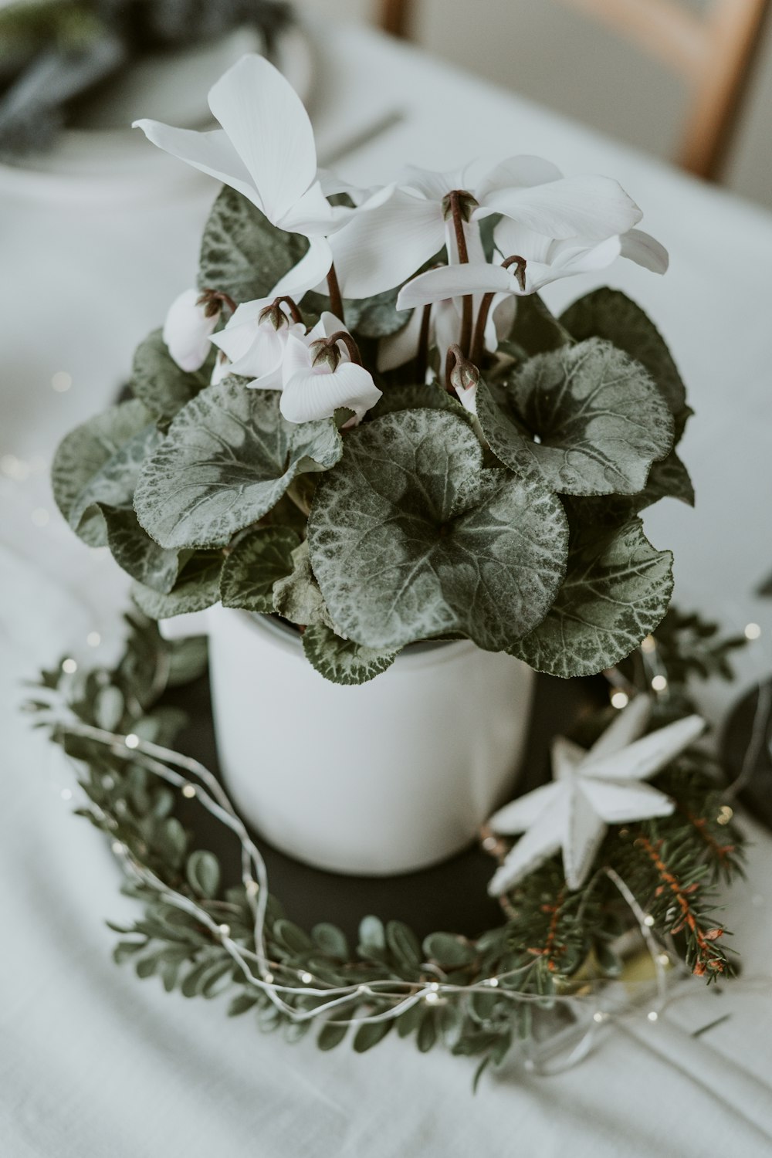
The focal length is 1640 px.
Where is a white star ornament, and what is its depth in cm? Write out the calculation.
Location: (590, 796)
Endpoints: (489, 886), (699, 717)
Size in the image = sqrt((699 - 489)^2 + (886 - 717)^2) = 270 px
Real size ≈ 10.5 cm
Depth = focal length * real size / size in the image = 1640 * 10.5 / 270 = 63.8 cm
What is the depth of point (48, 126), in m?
0.890
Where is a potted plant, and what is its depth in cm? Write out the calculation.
Location: (389, 474)
Endpoints: (279, 74), (384, 868)
Size in the image = sqrt((384 - 279)^2 + (868 - 74)^2) = 801 px
Real size ≈ 27.0 cm
Depth = focal length * real size / size in the image = 1640 * 27.0 / 801 = 55.3 cm
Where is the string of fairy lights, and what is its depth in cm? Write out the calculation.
Location: (257, 901)
Endpoints: (49, 720), (655, 1017)
Size in the image = sqrt((655 - 49)^2 + (1017 - 720)^2) = 675 px
Real size ≈ 26.6 cm
Depth = focal length * real size / size in the image = 1640 * 26.6 / 675 = 64.6 cm
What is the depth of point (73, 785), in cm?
70.8
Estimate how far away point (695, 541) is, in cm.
83.6
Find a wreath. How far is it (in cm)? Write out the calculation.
Location: (387, 956)
Endpoints: (81, 812), (723, 928)
Size in the image = sqrt((723 - 81)^2 + (928 - 812)^2) = 652 px
Real size ≈ 25.7 cm
Depth = focal length * real size / size in the image = 1640 * 25.7 / 652 = 64.6 cm
